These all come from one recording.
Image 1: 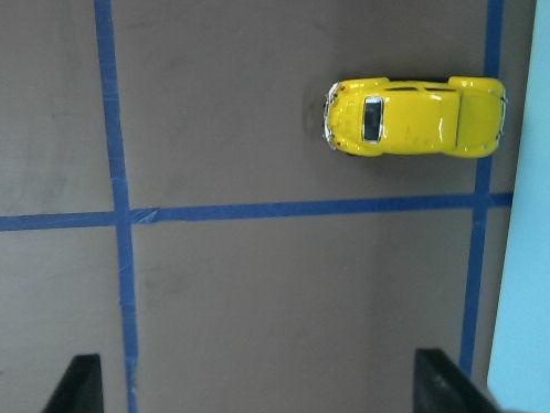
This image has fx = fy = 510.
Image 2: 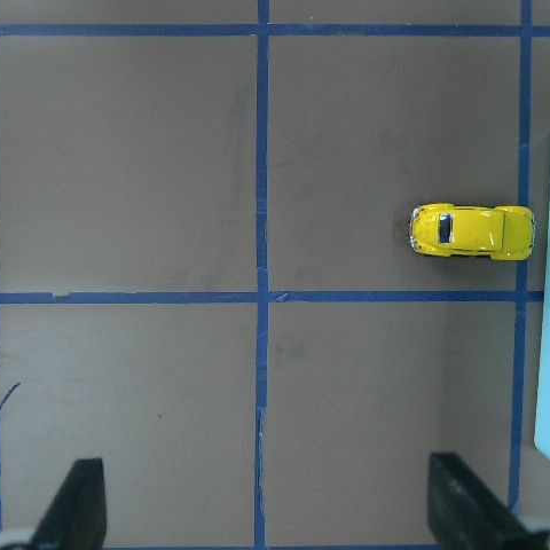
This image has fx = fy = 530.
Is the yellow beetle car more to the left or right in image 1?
Right

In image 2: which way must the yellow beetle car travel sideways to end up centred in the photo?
Left

